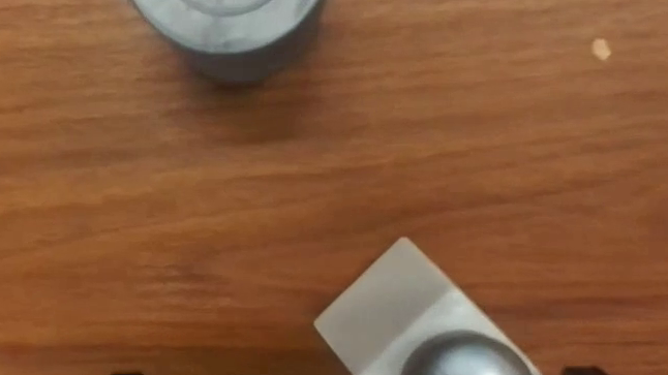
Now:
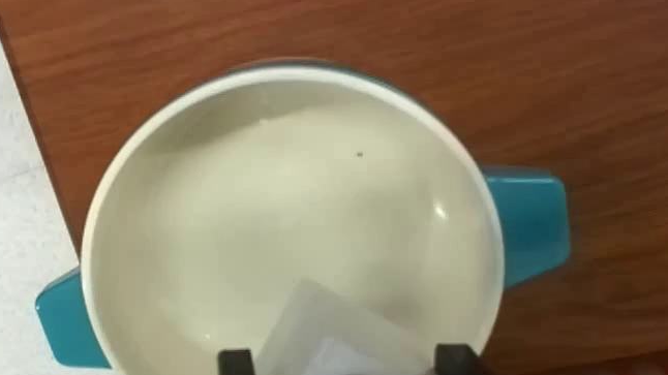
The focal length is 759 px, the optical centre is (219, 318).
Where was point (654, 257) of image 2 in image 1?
out of view
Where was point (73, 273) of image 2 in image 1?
out of view
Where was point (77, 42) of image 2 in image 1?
out of view
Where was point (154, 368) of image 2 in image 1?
out of view
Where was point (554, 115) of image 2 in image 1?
out of view
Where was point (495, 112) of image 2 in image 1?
out of view
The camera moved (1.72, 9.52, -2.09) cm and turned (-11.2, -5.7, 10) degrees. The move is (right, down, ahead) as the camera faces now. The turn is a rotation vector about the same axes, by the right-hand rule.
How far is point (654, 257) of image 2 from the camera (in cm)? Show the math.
Same point in image 1: out of view, so can't triangulate
Depth ≈ 26.9 cm
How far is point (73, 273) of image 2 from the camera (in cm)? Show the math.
Same point in image 1: out of view, so can't triangulate
Depth ≈ 24.5 cm
